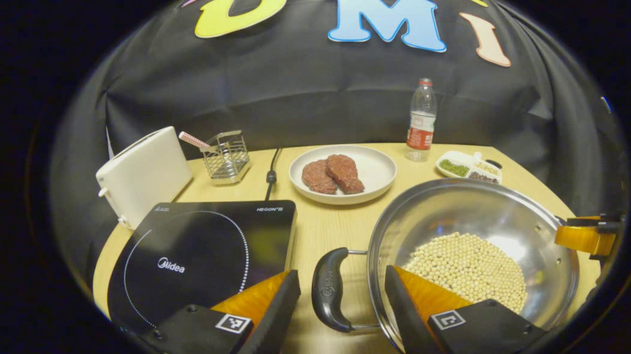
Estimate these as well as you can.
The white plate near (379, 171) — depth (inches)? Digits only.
15.3
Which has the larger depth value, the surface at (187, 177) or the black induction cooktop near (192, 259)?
surface at (187, 177)
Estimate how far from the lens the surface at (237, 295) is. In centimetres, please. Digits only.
9.6
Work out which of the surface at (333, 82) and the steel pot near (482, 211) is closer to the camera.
steel pot near (482, 211)
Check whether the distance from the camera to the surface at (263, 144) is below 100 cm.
Yes.
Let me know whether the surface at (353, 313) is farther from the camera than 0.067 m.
Yes.
